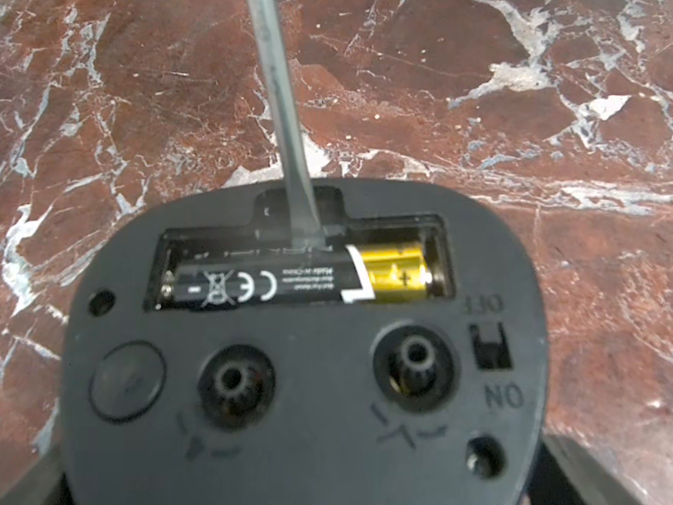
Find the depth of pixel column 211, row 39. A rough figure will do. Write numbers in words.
Twenty-two centimetres

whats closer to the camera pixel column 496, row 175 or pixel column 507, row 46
Pixel column 496, row 175

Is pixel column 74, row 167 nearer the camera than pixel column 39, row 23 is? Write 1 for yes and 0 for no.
1

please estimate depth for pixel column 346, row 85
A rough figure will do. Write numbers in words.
Twenty centimetres

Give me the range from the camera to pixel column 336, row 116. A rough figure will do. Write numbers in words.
Nineteen centimetres

